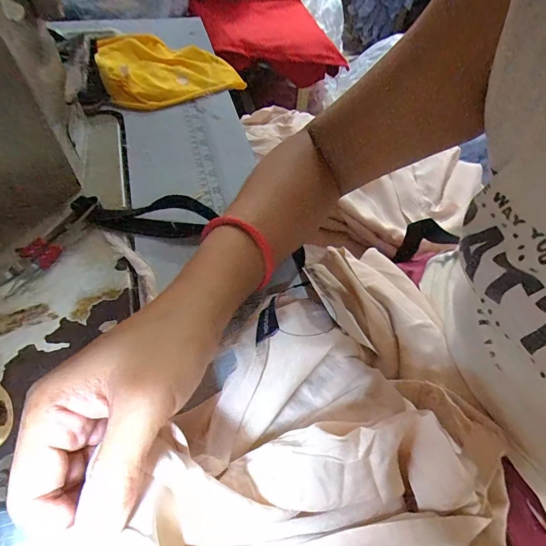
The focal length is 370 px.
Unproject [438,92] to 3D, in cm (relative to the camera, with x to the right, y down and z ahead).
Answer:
(11.7, -12.8, 26.4)

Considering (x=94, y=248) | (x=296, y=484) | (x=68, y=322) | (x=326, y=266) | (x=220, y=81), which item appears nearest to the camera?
(x=296, y=484)

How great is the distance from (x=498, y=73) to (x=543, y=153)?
0.047m

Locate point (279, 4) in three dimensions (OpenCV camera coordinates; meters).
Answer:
(0.021, -0.934, 1.299)

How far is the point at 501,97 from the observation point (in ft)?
0.643

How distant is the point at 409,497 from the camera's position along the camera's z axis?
213 mm

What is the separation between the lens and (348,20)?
6.548ft

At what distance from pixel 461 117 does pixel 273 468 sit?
0.265 meters

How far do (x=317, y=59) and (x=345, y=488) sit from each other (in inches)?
45.45

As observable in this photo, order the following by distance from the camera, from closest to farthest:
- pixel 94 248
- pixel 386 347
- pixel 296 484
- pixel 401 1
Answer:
1. pixel 296 484
2. pixel 94 248
3. pixel 386 347
4. pixel 401 1

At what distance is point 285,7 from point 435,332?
4.641 feet

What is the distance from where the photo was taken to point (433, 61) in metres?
0.249

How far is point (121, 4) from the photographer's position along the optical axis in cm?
96.5

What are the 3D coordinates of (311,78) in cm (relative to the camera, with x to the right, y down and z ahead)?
(12.0, -61.0, 117.6)

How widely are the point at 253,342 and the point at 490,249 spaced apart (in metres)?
0.165

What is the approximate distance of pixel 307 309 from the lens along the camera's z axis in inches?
10.48

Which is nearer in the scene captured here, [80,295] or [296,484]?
[296,484]

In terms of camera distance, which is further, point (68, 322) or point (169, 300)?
point (68, 322)

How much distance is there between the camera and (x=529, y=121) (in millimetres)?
187

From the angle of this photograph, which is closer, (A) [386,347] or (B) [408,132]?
(B) [408,132]

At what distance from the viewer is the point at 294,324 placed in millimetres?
253

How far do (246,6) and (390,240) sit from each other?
1064 millimetres

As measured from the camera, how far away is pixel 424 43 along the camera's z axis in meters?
0.241
